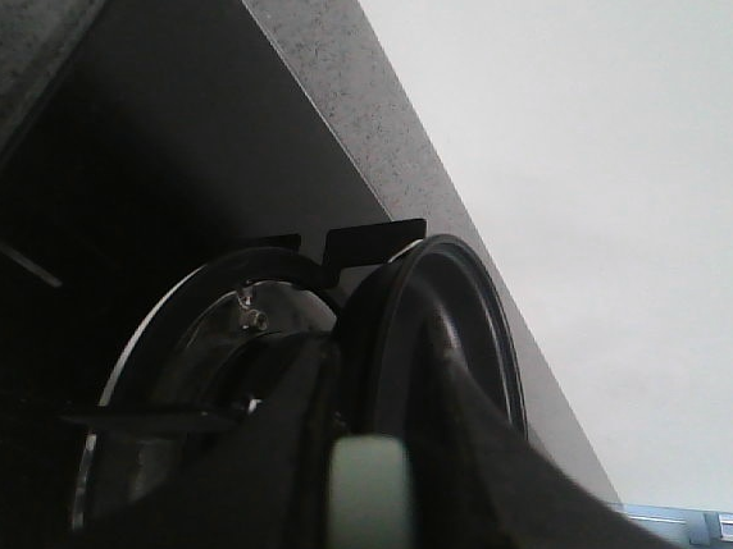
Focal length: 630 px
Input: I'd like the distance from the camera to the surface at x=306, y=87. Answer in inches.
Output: 12.7
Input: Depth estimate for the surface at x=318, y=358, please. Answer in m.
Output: 0.110
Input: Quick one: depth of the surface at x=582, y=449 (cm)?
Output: 86.9
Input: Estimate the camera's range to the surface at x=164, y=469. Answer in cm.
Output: 20.1
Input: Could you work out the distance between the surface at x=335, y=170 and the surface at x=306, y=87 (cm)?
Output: 4.5
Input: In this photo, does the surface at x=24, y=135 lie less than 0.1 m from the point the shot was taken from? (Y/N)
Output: N
